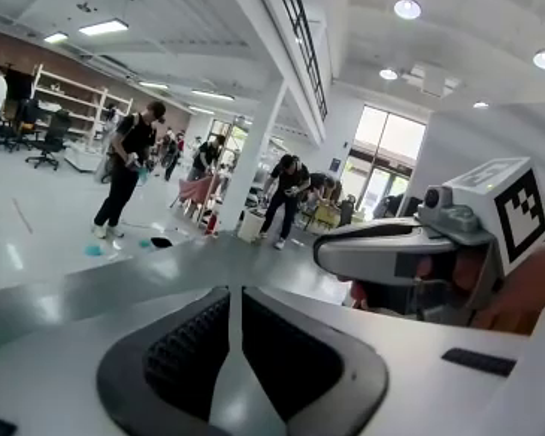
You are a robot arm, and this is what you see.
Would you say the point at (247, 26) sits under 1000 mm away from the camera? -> no
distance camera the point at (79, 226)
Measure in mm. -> 2115 mm
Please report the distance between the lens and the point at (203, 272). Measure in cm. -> 204 cm
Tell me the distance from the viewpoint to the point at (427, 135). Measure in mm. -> 1674 mm
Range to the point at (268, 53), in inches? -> 85 in
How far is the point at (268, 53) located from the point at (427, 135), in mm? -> 1884 mm
